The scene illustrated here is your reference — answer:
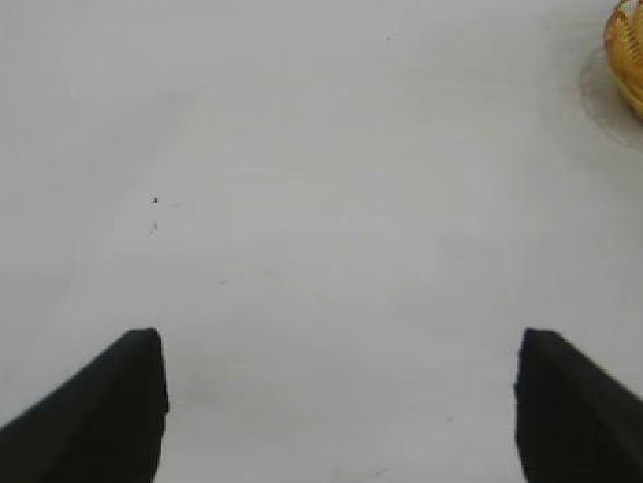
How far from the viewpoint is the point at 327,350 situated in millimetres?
379

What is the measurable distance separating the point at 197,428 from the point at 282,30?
0.992ft

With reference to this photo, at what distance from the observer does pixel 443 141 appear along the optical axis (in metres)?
0.455

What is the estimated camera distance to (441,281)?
398 mm

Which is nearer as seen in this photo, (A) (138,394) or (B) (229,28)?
(A) (138,394)

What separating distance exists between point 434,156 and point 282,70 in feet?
0.432

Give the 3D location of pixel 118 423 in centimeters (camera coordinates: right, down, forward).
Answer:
(-2.9, 2.6, 10.2)

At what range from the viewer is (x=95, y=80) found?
0.509 meters

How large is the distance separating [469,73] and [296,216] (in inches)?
6.65

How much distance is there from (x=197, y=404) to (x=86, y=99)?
0.246 metres

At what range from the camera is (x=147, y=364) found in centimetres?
11.3

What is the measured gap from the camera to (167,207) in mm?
439

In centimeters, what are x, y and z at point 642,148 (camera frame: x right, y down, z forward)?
(20.3, -5.9, 44.4)

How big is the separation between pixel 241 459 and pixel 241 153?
0.643 ft

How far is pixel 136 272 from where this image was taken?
1.359 ft

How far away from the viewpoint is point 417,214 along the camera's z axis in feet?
1.391

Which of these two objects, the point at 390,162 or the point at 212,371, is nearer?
the point at 212,371

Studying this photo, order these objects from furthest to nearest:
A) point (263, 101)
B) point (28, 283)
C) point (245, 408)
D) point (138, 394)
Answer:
1. point (263, 101)
2. point (28, 283)
3. point (245, 408)
4. point (138, 394)

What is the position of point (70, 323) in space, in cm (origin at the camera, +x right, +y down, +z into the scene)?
(-13.9, 4.5, 39.9)

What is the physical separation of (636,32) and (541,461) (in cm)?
42.9

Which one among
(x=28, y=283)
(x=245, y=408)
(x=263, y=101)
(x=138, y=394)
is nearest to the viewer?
(x=138, y=394)

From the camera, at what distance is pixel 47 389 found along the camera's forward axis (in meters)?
0.380

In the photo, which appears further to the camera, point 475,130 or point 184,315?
point 475,130
